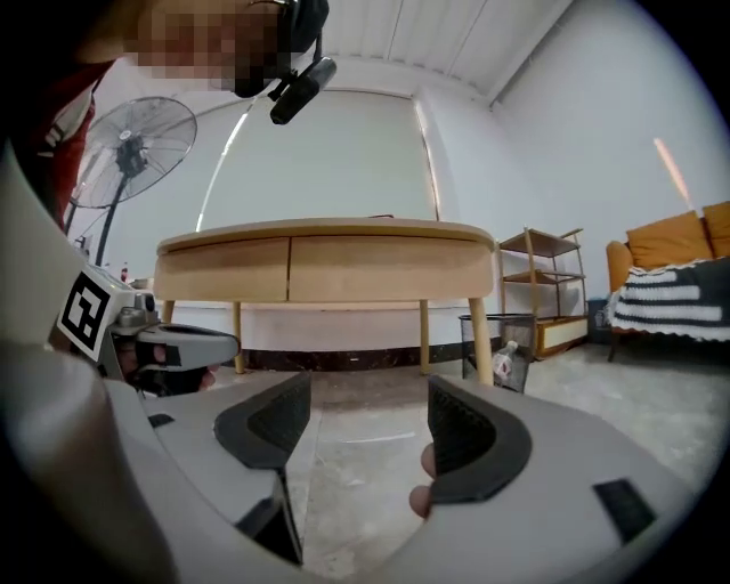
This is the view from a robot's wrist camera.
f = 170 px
(1) How distant is the point at column 243, row 371 from the point at column 446, row 291? Use m.
Solution: Going straight from the point at column 446, row 291 to the point at column 243, row 371 covers 0.871 m.
(2) How distant is the point at column 406, row 181 from the point at column 323, row 227? Use m.
Solution: Going straight from the point at column 323, row 227 to the point at column 406, row 181 covers 1.175 m.
(3) How distant is the point at column 253, row 230 from the point at column 457, row 307? Use m.
Solution: Going straight from the point at column 457, row 307 to the point at column 253, row 230 covers 0.937 m.
(4) Check if the point at column 238, row 242 is closer to camera than the point at column 243, row 371.
Solution: Yep
(5) What's the depth to the point at column 406, row 181? Use m.
Solution: The distance from the camera to the point at column 406, row 181 comes out to 1.143 m.
